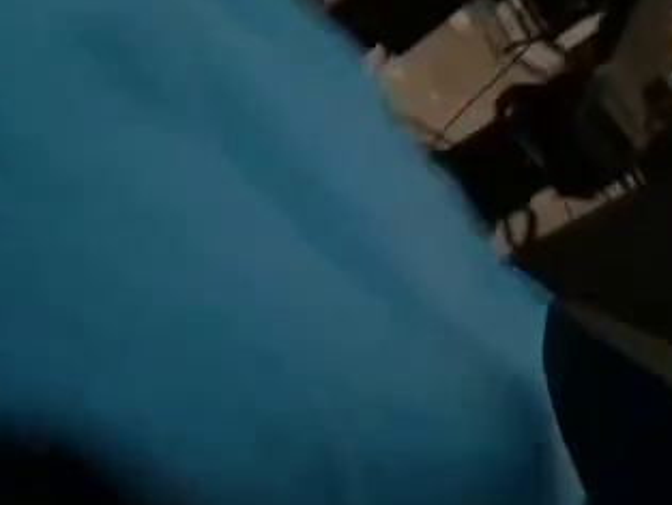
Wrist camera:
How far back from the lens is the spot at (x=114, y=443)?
It's 7.3 centimeters away.
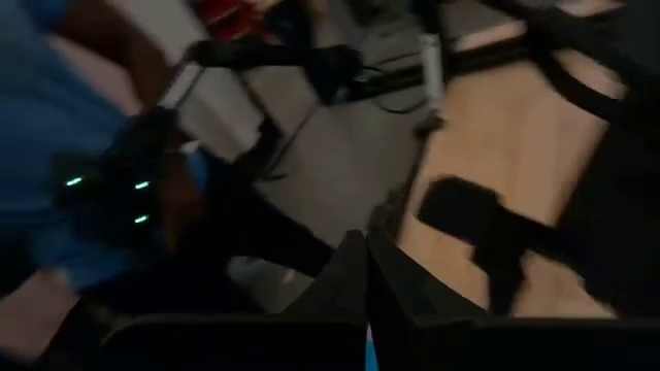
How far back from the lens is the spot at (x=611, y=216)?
It's 14.8 centimeters away.
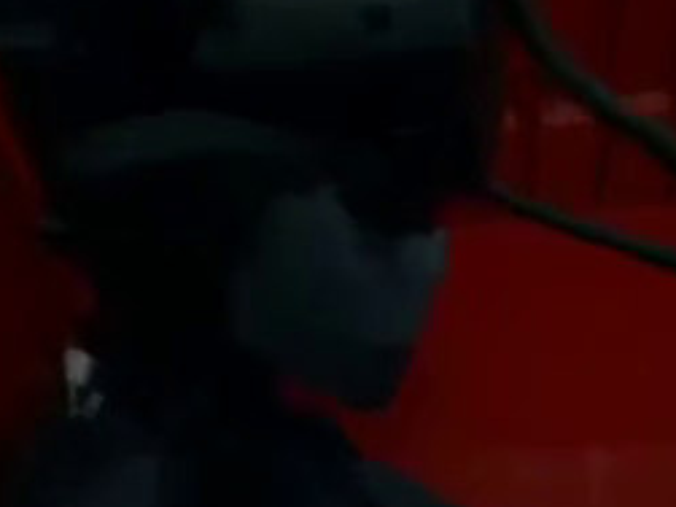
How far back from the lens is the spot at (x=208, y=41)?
It's 19.3 centimeters away.
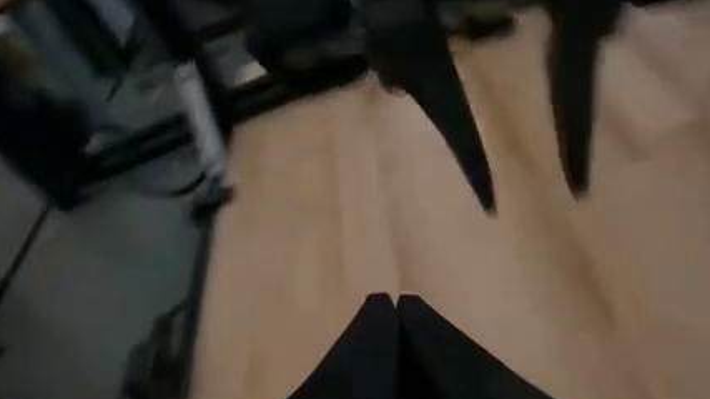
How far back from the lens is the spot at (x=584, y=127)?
It's 19.0 centimeters away.
